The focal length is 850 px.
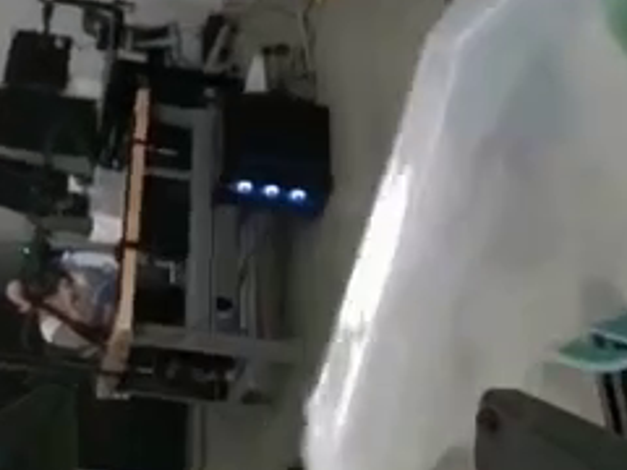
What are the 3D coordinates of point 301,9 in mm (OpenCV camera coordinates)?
(-76, -1154, 4419)

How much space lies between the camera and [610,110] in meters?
0.108

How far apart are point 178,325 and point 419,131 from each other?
3.435 meters

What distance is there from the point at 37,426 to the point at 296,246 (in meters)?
3.985

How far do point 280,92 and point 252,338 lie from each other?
53.31 inches

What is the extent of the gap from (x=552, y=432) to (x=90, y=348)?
3.490 meters

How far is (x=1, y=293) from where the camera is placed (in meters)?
3.947

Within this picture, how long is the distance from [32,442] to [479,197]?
2.29 inches

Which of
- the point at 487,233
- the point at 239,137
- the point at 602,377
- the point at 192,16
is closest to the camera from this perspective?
the point at 487,233

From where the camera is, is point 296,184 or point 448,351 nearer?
point 448,351

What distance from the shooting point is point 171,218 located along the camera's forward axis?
370.5 cm

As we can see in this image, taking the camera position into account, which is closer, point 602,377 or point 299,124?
point 602,377

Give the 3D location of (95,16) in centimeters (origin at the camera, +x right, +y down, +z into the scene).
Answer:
(-116.2, -115.4, 442.7)

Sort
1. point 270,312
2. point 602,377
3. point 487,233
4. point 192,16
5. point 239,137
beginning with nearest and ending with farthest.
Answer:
point 487,233 → point 602,377 → point 239,137 → point 270,312 → point 192,16

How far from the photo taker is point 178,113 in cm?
389.9

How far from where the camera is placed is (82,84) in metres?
4.087

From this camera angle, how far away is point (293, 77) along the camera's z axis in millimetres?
4421

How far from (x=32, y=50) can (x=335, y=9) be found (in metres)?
1.495

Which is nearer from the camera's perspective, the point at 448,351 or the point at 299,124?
the point at 448,351

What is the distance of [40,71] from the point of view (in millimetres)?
4053

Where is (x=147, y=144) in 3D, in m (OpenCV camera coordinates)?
(-0.717, -0.385, 3.592)

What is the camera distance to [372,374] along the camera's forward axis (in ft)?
0.372

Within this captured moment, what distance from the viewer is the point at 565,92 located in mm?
104
